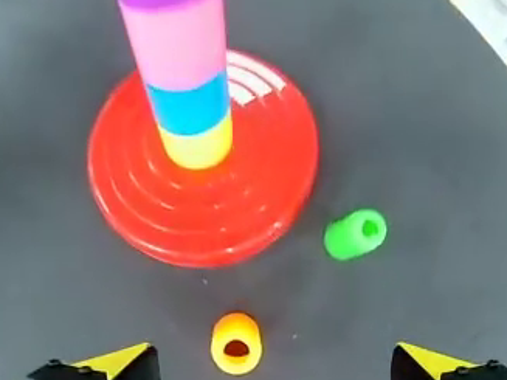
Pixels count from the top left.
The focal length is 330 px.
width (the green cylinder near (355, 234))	25 millimeters
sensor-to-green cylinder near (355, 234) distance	186 millimeters
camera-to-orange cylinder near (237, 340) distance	176 millimeters
